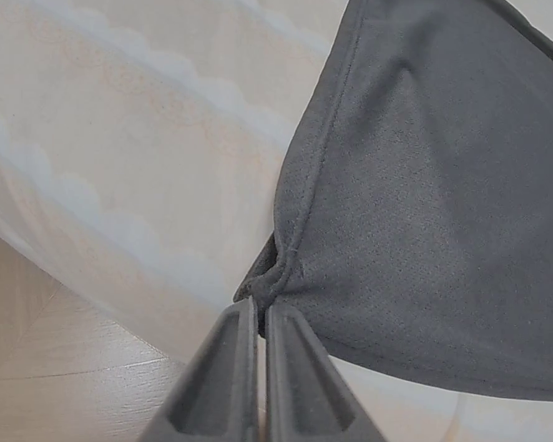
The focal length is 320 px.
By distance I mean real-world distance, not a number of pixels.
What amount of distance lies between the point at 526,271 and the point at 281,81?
6.59 inches

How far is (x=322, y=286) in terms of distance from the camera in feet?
0.396

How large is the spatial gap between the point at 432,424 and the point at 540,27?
1.861ft

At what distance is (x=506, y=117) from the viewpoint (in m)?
0.194

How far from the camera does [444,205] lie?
0.150 metres

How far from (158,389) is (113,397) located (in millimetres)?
68

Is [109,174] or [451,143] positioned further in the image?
[451,143]

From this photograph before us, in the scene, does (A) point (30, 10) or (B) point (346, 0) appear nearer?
(A) point (30, 10)

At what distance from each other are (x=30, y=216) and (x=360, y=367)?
154 mm

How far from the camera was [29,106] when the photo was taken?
11.9 centimetres

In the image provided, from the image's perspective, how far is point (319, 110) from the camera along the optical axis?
0.511 feet

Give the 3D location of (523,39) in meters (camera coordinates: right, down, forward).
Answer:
(0.276, -0.181, 0.264)

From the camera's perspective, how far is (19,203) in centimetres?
12.6

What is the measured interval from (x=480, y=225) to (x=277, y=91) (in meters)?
0.126

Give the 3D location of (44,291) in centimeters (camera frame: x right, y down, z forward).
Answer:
(-35.7, 12.7, 44.6)

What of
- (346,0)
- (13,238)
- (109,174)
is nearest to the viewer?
(109,174)

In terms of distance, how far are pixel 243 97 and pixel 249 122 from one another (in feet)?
0.049

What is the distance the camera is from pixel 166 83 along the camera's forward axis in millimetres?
138

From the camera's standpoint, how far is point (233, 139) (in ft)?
0.459

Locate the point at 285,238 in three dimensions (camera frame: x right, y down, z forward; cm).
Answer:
(0.3, 0.7, 12.5)

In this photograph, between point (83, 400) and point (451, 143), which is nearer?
point (451, 143)

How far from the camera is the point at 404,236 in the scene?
13.8 cm

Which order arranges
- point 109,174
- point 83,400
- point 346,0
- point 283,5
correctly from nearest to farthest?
point 109,174, point 283,5, point 346,0, point 83,400
